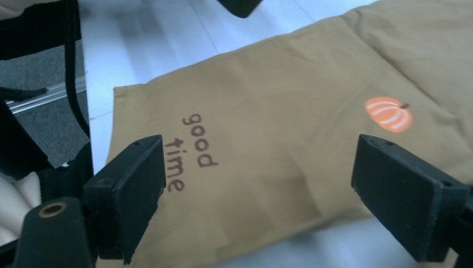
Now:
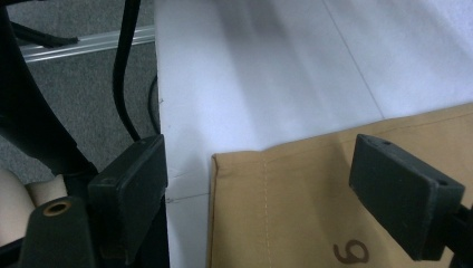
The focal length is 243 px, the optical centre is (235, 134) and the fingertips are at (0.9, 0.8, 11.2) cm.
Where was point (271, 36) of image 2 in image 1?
[153, 31]
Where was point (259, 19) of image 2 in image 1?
[145, 24]
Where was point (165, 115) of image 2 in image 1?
[89, 79]
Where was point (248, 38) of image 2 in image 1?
[138, 36]
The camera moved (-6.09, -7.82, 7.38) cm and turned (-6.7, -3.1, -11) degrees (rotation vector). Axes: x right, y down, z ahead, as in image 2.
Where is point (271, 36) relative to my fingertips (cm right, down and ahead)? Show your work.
Same point in image 1: (153, 31)
Lens distortion: small
With the camera's turn undone = (153, 31) rotated by (6.7, 3.1, 11) degrees = (187, -16)
Disparity in x = 187 - 271 = -84 px
Pixels from centre = 187 - 235 = -48 px
Depth = (focal length * move right - pixels from centre * move ahead) / disparity = (243 * (-6.09) - (-48) * 7.38) / (-84) = (-1479.87 - (-354.24)) / (-84) = -1125.63 / (-84) = 13.4 cm
Right of the camera = (x - centre x) * depth / focal length = (271 - 235) * 13.4 / 243 = 2.0 cm
Down from the camera = (y - centre y) * depth / focal length = (36 - 134) * 13.4 / 243 = -5.4 cm
From the fingertips = (right, down, depth) - fingertips = (2.0, -5.4, 13.4) - (0.9, 0.8, 11.2) = (1.1, -6.2, 2.2) cm
Between the fingers? no
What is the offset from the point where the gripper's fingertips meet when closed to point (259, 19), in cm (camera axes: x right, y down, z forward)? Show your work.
Same point in image 1: (145, 24)
Lens distortion: small
With the camera's turn undone = (145, 24) rotated by (6.7, 3.1, 11) degrees = (181, -25)
Disparity in x = 181 - 259 = -78 px
Pixels from centre = 181 - 235 = -54 px
Depth = (focal length * move right - pixels from centre * move ahead) / disparity = (243 * (-6.09) - (-54) * 7.38) / (-78) = (-1479.87 - (-398.52)) / (-78) = -1081.35 / (-78) = 13.9 cm
Right of the camera = (x - centre x) * depth / focal length = (259 - 235) * 13.9 / 243 = 1.4 cm
Down from the camera = (y - centre y) * depth / focal length = (19 - 134) * 13.9 / 243 = -6.6 cm
From the fingertips = (right, down, depth) - fingertips = (1.4, -6.6, 13.9) - (0.9, 0.8, 11.2) = (0.5, -7.4, 2.7) cm
Between the fingers? no
